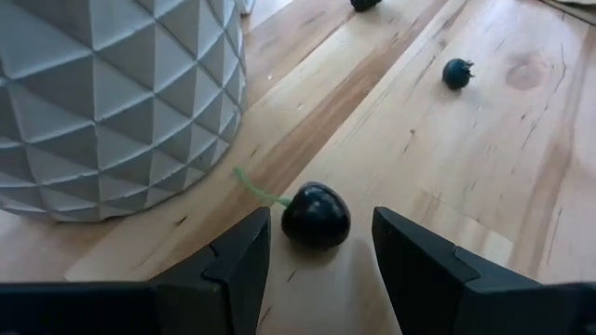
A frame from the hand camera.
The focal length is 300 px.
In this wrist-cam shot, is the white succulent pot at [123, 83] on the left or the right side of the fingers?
left
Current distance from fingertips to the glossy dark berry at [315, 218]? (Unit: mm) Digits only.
7
